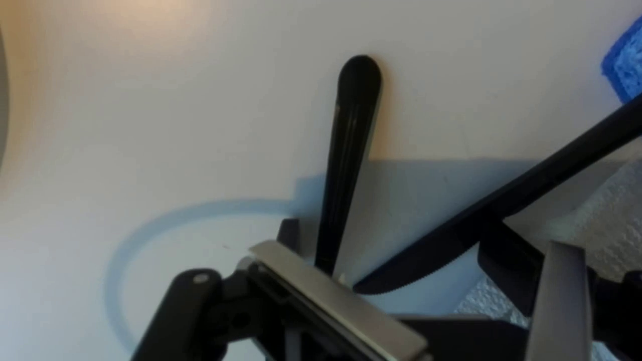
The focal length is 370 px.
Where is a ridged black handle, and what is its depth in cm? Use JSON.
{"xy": [359, 76], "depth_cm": 13.4}
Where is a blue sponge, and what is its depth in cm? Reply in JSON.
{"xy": [623, 59], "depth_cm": 13.7}
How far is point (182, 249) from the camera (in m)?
0.157
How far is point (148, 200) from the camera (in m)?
0.151
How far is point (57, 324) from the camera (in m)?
0.165
